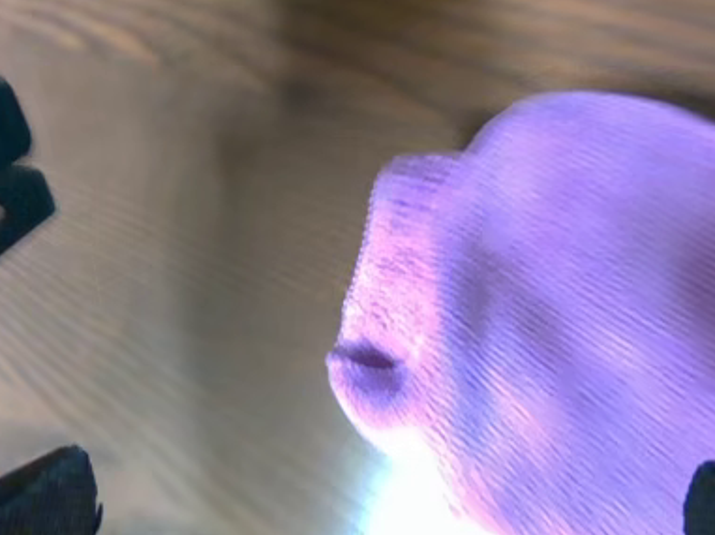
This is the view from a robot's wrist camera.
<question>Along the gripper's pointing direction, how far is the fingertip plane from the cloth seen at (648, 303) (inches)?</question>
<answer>around 2.5 in</answer>
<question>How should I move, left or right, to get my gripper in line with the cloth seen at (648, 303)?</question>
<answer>right</answer>
